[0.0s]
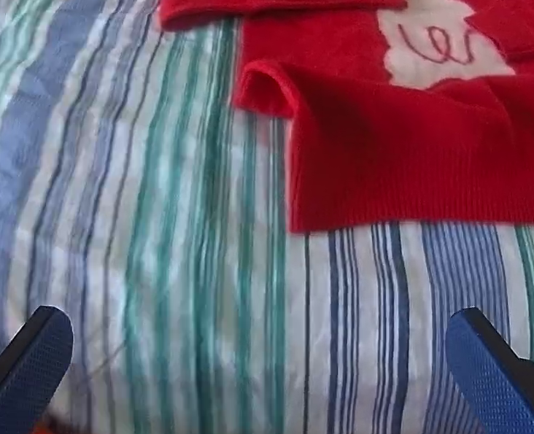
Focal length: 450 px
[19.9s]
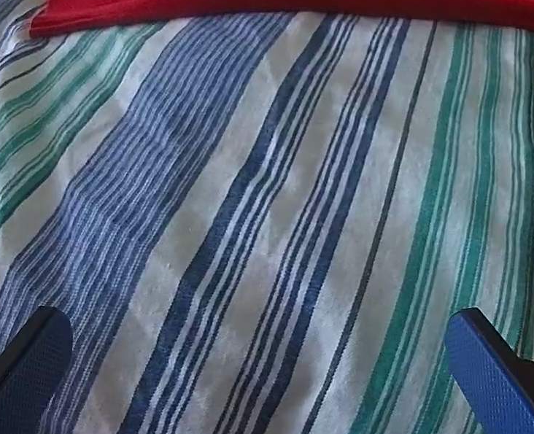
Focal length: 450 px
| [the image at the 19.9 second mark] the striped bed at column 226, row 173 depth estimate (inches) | 6.9 |
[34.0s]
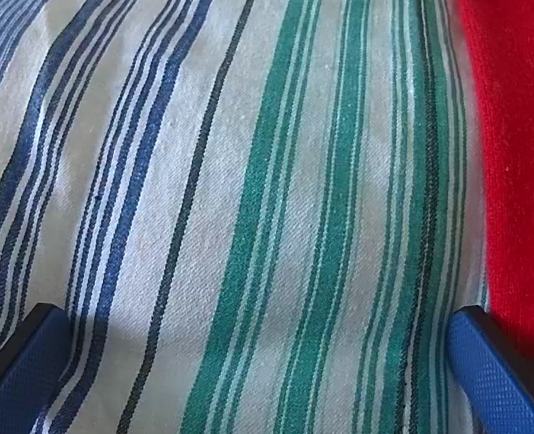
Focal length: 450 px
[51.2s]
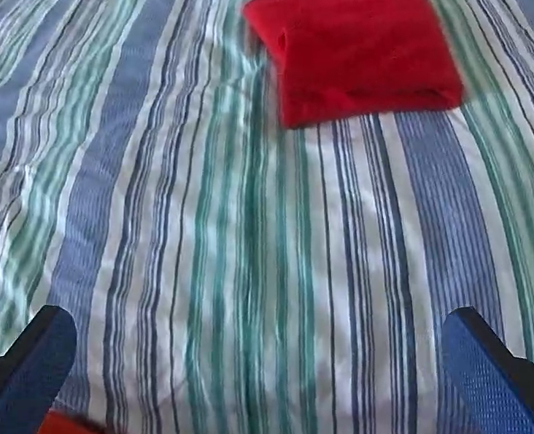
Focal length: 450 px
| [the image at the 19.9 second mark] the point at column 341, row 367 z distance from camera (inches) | 5.4 |
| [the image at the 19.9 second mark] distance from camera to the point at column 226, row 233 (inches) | 6.4 |
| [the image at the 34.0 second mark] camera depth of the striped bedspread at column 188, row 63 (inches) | 4.9 |
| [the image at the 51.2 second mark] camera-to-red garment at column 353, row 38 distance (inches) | 16.4 |
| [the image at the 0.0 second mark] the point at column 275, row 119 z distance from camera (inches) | 12.2 |
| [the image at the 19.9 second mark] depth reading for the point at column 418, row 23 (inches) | 8.5 |
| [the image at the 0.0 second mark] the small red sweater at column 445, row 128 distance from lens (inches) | 10.8 |
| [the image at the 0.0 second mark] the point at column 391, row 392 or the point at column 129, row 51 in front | point at column 391, row 392 |
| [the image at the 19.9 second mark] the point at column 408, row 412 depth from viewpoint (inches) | 5.1 |
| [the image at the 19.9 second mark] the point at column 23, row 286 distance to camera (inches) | 5.9 |
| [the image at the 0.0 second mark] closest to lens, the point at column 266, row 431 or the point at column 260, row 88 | point at column 266, row 431 |
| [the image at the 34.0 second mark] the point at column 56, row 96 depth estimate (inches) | 4.6 |
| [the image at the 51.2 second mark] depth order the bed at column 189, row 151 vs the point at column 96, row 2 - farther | point at column 96, row 2 |
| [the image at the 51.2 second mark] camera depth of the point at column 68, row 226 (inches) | 15.7 |
